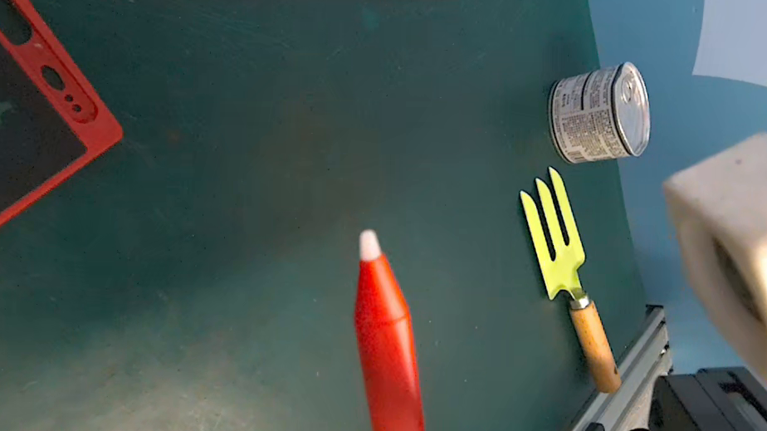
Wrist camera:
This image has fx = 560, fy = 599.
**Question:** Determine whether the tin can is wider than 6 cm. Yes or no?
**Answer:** Yes

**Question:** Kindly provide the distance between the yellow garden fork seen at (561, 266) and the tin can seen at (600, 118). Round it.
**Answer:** Around 12 cm

